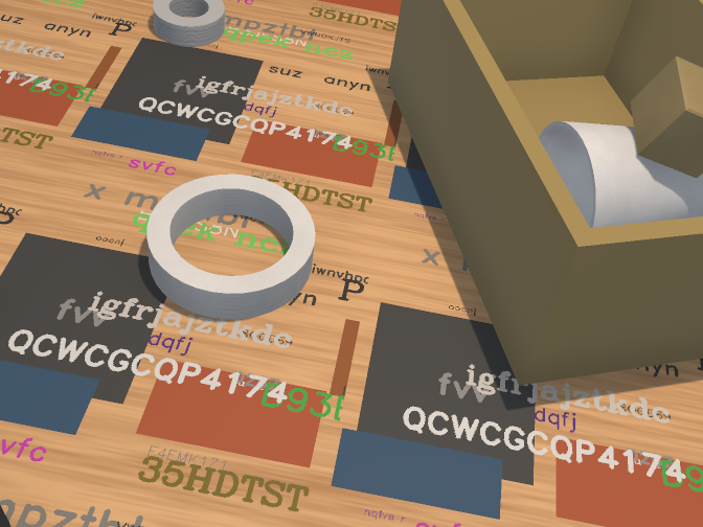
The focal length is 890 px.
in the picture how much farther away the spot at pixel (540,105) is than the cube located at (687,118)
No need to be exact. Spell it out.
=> Twenty centimetres.
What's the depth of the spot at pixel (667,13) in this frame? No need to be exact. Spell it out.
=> Sixty-six centimetres.
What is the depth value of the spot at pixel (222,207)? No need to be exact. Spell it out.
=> Fifty-nine centimetres.
